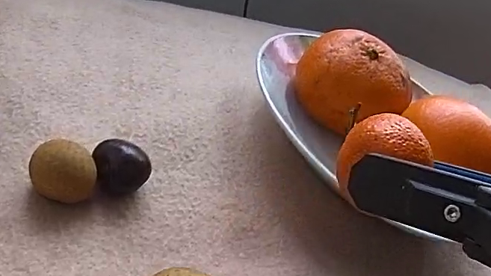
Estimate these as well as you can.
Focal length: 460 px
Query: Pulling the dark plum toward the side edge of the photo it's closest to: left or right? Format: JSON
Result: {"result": "left"}
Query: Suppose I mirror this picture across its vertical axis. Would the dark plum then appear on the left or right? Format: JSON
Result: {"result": "right"}
